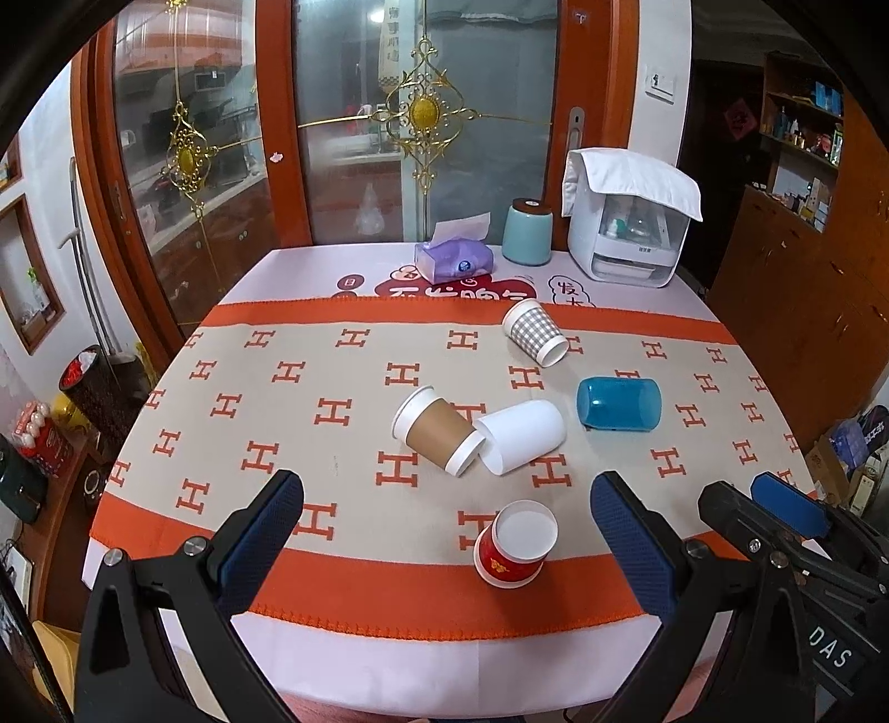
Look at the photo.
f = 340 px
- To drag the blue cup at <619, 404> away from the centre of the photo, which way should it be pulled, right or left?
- Right.
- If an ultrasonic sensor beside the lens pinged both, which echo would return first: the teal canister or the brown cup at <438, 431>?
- The brown cup.
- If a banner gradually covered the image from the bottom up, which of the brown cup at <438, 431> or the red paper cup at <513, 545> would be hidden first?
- The red paper cup.
